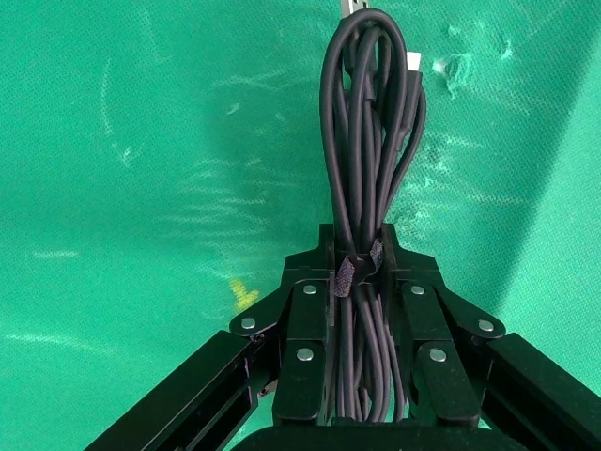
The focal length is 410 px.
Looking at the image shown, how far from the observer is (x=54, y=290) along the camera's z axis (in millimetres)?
185

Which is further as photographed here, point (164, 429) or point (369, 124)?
point (369, 124)

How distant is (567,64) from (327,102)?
0.10 meters

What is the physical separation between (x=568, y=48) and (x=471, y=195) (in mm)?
67

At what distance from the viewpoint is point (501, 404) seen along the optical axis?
9.4 centimetres

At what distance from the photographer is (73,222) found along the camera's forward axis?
0.18 m

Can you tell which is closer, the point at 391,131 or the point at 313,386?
the point at 313,386

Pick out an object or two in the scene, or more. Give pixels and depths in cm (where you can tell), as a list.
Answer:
- cable [371,141]
- small strap [355,272]: 14.6 cm

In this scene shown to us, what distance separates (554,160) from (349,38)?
3.78 inches

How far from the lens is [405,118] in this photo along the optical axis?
0.14m

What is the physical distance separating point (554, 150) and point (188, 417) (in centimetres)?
16.0

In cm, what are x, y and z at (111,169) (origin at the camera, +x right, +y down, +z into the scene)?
(-7.6, -2.3, 17.2)

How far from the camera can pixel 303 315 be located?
0.11 metres

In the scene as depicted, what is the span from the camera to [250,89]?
0.16 meters

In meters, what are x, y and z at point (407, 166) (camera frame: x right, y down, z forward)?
(0.039, -0.022, 0.148)

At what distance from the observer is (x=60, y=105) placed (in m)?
0.17

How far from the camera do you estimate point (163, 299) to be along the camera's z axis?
0.18 meters

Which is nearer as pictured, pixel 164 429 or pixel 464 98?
pixel 164 429
